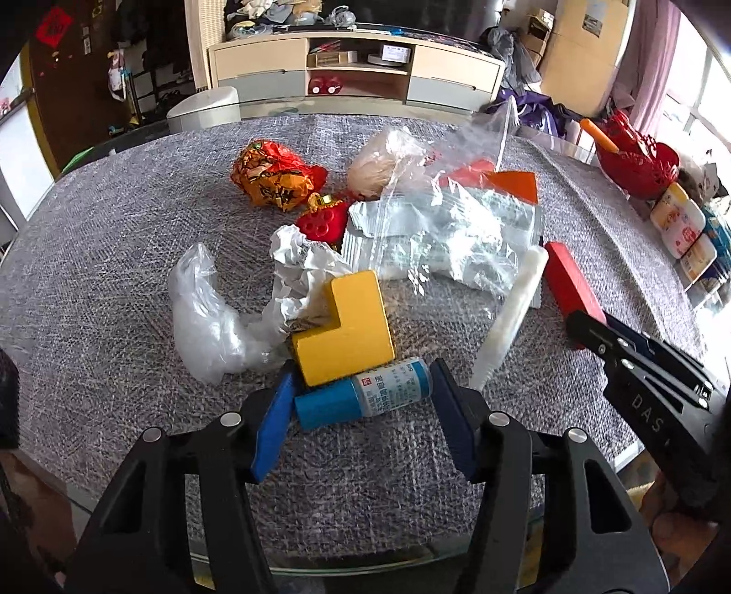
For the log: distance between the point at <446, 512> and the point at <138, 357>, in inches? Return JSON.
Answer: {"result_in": 6.9}
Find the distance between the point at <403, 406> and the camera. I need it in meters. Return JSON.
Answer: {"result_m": 0.120}
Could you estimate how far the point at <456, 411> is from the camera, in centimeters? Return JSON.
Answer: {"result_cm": 8.0}
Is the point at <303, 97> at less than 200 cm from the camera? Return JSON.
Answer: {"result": true}
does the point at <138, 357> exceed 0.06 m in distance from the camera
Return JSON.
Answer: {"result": true}
